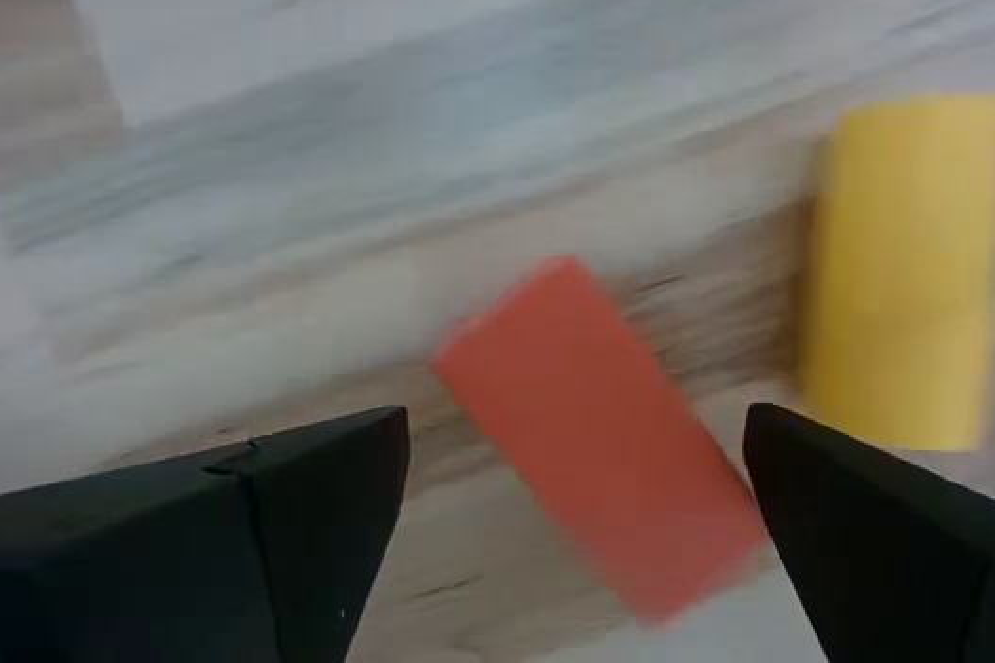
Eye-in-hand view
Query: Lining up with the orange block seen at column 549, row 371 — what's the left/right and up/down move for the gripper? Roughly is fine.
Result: That's 0.00 meters to the left and 0.01 meters up.
